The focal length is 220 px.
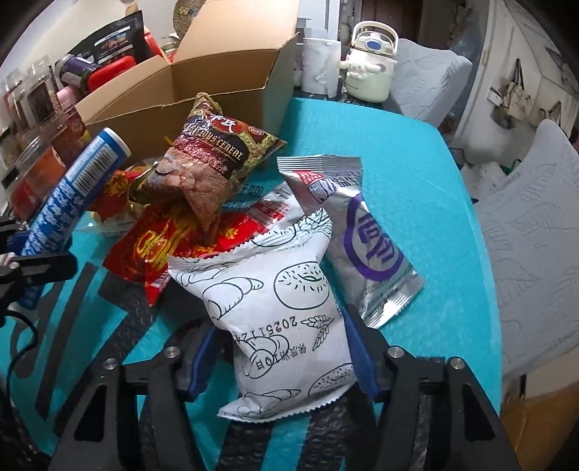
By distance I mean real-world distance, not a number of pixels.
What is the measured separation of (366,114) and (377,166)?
14.1cm

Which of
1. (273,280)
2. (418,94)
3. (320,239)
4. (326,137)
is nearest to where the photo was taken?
(273,280)

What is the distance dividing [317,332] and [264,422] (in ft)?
0.229

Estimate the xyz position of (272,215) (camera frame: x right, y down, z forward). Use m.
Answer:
(-0.013, -0.015, 0.171)

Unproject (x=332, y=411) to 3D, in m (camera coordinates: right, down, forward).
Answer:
(0.025, 0.099, 0.097)

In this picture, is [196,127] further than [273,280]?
Yes

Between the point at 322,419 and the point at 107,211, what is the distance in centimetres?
19.6

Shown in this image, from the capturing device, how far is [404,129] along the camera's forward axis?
27.5 centimetres

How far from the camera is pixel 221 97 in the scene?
0.153 m

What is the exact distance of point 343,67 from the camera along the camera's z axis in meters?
0.353

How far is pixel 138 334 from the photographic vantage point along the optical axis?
11.8cm

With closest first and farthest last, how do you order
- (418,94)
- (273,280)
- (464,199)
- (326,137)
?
(273,280) → (464,199) → (326,137) → (418,94)

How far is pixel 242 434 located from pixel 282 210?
159 mm

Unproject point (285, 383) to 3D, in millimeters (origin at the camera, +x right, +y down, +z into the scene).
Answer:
(-1, 59, 76)

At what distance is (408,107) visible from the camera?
45.8 centimetres

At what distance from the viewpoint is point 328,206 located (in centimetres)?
12.9

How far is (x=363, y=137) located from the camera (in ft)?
0.848

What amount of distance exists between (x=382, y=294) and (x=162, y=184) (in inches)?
5.88

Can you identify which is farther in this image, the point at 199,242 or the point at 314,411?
the point at 199,242

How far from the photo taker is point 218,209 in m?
0.133

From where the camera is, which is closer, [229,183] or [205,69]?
[229,183]

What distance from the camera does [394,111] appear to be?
38.9 cm

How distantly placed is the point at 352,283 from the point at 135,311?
151 mm
